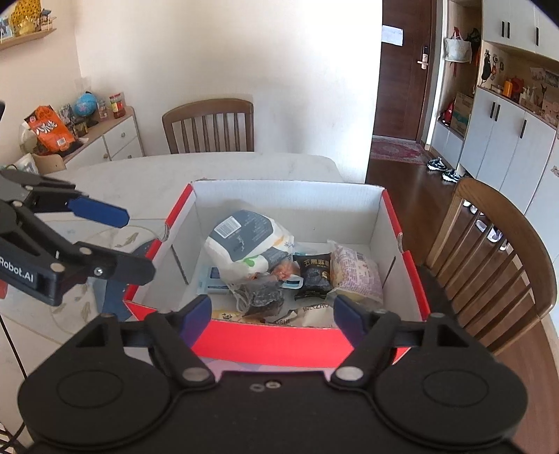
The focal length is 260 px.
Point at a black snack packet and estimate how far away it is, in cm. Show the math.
Position in the image: (315, 267)
Edges: (311, 255), (313, 296)
Apparent size = sqrt((313 - 311)**2 + (296 - 255)**2) = 41 px
Actual size ~ 5.4 cm
Distance = focal length * actual size / apparent size = 260 * 5.4 / 41 = 34.2 cm
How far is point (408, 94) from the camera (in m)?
2.32
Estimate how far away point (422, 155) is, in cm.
240.1
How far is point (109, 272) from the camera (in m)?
0.12
